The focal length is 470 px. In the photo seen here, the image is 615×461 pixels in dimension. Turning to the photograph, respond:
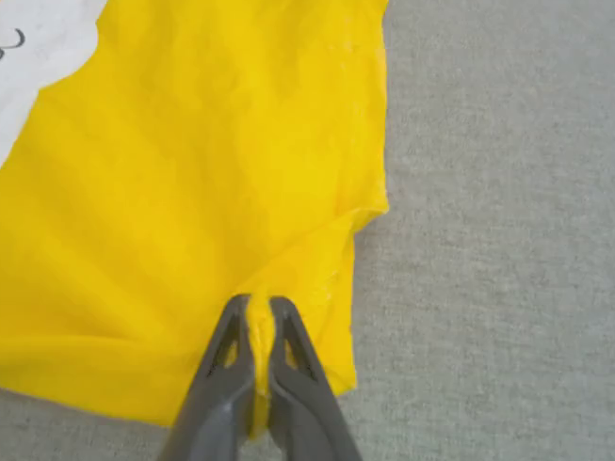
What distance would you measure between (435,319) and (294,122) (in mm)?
86

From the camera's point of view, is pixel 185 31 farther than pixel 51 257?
Yes

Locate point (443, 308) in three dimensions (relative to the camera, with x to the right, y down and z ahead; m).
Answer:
(0.044, 0.026, 0.157)

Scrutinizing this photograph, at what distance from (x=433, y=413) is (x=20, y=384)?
12.1cm

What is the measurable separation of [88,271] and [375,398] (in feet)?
0.32

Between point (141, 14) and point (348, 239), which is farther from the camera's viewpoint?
point (141, 14)

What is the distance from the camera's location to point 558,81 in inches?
9.39

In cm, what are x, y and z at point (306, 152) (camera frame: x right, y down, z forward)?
(0.0, -2.7, 17.0)

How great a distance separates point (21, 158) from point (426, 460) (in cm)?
17.1

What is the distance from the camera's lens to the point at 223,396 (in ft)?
0.24

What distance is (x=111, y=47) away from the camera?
20.6cm

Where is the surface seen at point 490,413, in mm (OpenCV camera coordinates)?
(54, 55, 142)

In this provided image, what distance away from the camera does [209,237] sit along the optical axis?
0.15 metres

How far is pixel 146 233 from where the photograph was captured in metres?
0.15

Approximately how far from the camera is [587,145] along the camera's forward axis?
0.697ft

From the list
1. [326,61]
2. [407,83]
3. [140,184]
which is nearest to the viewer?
[140,184]

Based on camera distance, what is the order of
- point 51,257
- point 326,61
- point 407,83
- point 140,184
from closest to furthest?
point 51,257
point 140,184
point 326,61
point 407,83

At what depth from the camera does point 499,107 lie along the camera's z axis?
0.723ft

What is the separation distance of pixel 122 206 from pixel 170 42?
0.09 meters

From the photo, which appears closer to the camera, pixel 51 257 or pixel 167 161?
pixel 51 257

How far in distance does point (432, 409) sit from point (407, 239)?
5.8cm

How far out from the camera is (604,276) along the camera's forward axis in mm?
175

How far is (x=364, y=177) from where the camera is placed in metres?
0.17
